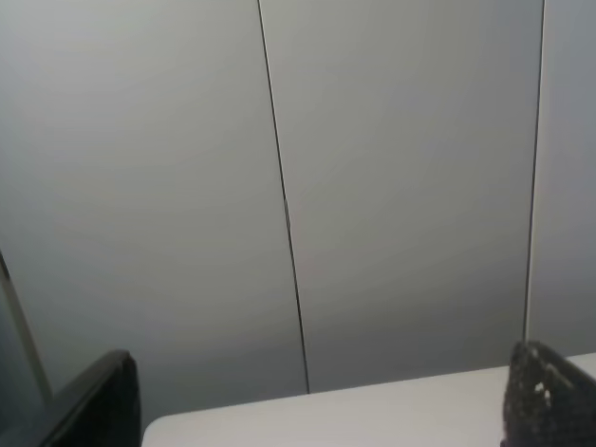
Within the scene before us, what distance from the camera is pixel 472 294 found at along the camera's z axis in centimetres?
93.4

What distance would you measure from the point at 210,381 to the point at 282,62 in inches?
21.26

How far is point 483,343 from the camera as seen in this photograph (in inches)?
38.56

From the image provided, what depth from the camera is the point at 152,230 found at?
83.2 cm

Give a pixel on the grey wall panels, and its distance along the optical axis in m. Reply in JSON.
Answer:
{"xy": [391, 186], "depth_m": 0.841}

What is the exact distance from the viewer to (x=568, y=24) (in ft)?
2.516

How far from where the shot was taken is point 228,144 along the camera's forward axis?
79.1cm

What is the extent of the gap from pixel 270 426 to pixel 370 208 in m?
0.337

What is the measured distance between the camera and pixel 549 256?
918 mm

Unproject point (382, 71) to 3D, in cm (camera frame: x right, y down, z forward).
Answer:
(11.3, -20.2, 76.9)

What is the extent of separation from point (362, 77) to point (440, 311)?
1.345ft

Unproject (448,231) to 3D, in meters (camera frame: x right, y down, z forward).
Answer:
(0.229, 0.012, 0.881)

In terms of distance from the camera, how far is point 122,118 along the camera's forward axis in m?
0.763

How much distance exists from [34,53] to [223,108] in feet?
0.787

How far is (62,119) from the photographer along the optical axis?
2.481 feet
